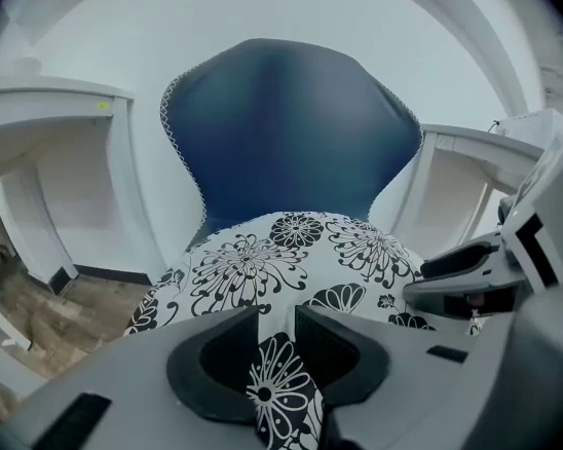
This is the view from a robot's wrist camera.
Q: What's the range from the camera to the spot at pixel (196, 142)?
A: 0.216 m
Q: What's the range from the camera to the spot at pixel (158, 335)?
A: 0.054 m
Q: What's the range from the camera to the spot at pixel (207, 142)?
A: 0.220 m
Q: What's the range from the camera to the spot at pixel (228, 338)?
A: 0.071 m
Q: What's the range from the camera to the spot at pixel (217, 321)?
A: 0.079 m
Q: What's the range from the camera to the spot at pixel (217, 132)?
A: 0.214 m
